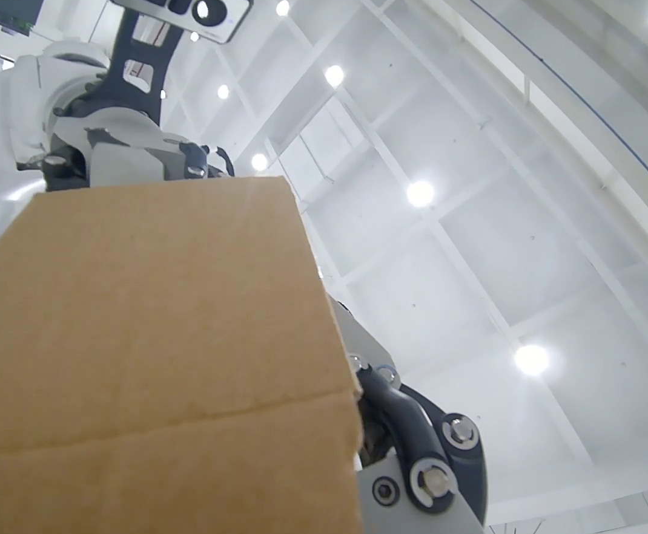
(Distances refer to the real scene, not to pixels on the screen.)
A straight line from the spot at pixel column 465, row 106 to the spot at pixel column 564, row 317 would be 3.76 metres long.
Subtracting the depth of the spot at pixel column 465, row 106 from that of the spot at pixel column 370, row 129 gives 0.96 metres.
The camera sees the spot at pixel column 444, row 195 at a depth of 5.31 metres.
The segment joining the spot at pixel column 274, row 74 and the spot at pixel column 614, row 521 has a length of 10.42 metres.
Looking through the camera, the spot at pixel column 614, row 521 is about 3.80 metres away.
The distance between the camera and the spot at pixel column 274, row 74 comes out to 6.46 metres.
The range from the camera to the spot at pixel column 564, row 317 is 4.37 metres.
